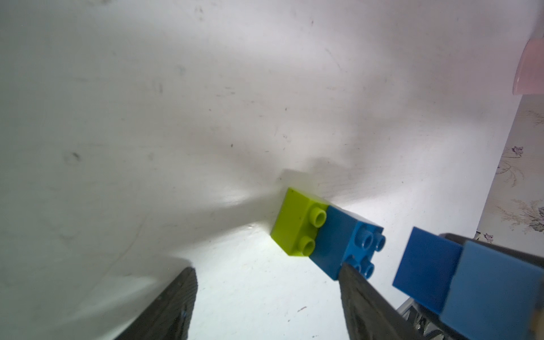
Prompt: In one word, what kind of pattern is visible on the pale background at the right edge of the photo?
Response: Floral

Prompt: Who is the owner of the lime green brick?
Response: The photo cannot show that.

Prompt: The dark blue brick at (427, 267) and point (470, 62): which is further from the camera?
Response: point (470, 62)

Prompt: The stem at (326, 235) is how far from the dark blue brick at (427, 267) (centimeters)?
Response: 5

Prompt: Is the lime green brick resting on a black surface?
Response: No, it is resting on a white surface.

